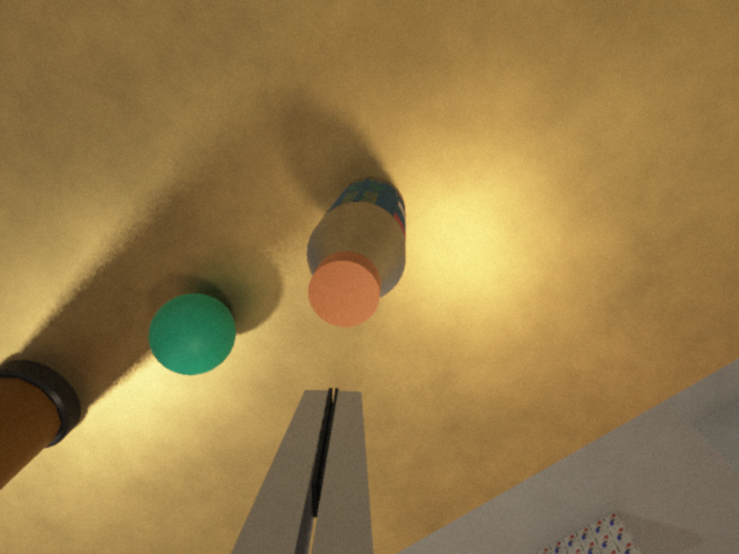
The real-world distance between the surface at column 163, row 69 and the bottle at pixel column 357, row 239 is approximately 22 cm.
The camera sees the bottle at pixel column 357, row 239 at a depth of 20 cm.
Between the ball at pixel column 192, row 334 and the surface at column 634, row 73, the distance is 35 cm.
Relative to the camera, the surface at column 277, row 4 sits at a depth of 29 cm.
